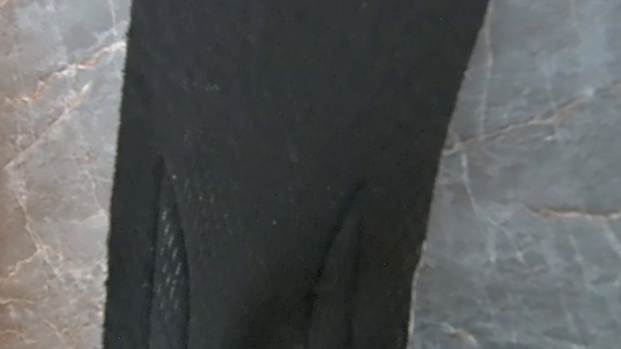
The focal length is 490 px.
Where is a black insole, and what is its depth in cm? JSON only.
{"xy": [312, 24], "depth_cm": 9.4}
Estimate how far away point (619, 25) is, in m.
0.086
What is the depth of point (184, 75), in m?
0.101
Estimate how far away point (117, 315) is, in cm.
11.0
